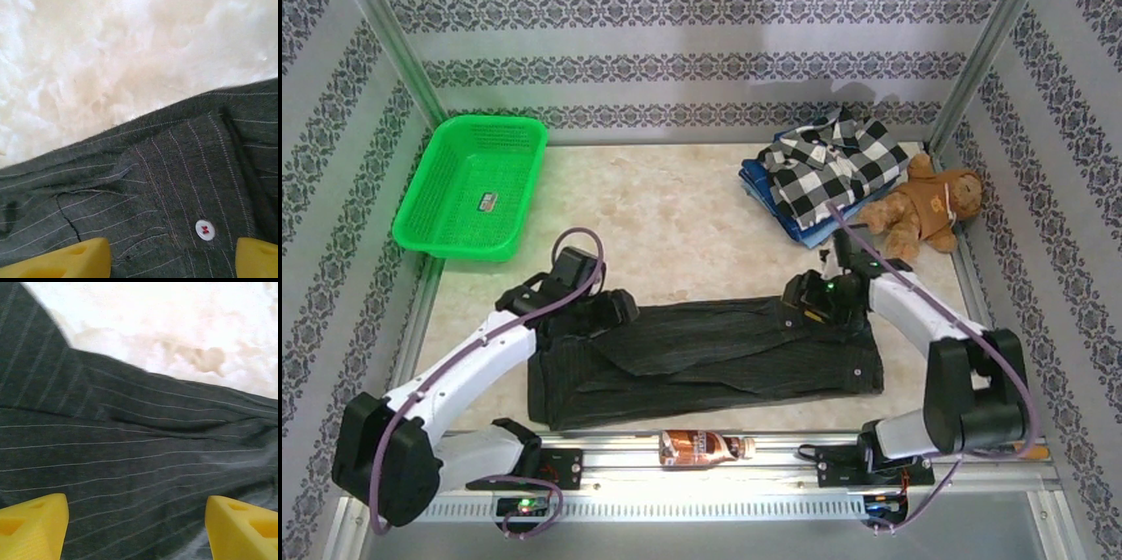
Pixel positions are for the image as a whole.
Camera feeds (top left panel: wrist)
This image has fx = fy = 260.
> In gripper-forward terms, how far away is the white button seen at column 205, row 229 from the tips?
~4 centimeters
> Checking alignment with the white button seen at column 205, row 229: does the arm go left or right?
right
